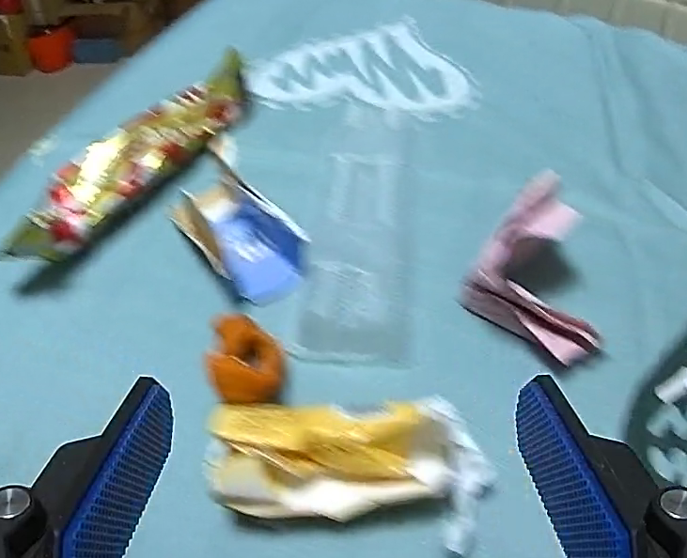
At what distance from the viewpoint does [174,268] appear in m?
0.283

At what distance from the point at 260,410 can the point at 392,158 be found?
0.156m

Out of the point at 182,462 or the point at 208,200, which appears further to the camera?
the point at 208,200

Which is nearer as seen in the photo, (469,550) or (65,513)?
(65,513)

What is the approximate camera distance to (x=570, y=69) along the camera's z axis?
403mm

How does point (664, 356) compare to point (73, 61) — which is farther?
point (73, 61)

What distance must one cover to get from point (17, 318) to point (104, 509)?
0.222m

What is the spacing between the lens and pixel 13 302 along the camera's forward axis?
271mm

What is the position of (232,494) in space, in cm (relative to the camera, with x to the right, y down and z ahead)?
(-3.7, 7.2, 18.2)

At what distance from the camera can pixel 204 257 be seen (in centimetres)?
28.7

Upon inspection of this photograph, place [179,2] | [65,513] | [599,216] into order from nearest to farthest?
[65,513] → [599,216] → [179,2]

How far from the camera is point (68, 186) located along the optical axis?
29.9 centimetres

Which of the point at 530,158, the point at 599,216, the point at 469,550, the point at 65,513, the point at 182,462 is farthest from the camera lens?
the point at 530,158

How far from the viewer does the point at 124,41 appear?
2.037 meters

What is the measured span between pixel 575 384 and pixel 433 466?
0.254 ft

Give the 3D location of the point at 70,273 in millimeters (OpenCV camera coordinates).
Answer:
(-144, -1, 283)

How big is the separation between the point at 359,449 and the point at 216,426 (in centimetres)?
5.3

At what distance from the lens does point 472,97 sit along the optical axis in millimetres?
376

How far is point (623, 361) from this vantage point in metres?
0.234

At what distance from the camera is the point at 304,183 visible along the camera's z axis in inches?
12.67

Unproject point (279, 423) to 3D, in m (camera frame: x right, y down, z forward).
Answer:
(-0.023, 0.052, 0.205)

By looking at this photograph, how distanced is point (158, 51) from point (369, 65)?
0.188m

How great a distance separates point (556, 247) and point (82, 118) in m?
0.335
